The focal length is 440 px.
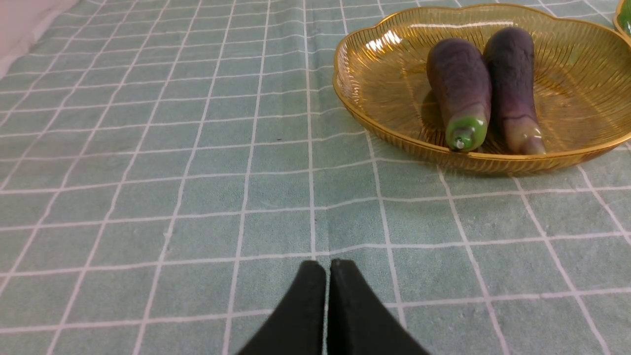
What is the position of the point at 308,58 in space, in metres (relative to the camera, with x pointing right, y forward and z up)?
(-0.009, 0.465, 0.130)

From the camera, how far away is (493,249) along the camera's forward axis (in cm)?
26.6

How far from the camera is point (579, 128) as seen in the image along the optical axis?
34.5cm

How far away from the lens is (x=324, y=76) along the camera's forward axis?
43.4 cm

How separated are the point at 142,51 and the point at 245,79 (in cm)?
15.0

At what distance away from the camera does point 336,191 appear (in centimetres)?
31.1

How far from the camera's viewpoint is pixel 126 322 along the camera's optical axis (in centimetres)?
24.6

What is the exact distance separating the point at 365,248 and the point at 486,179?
10.5cm

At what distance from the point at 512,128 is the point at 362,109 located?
118 mm

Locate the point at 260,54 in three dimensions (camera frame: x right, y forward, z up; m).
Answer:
(-0.062, 0.480, 0.138)

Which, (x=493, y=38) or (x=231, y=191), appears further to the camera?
(x=493, y=38)

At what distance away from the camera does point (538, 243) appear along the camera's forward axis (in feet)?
0.875

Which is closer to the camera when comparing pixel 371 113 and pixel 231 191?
pixel 231 191

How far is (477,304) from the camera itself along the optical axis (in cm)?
23.9

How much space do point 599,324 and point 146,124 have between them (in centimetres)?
35.8

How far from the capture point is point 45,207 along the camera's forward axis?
1.050 ft

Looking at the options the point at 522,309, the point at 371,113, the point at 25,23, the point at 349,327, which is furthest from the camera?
the point at 25,23

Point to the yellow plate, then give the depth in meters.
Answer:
[384,93], 0.397 meters
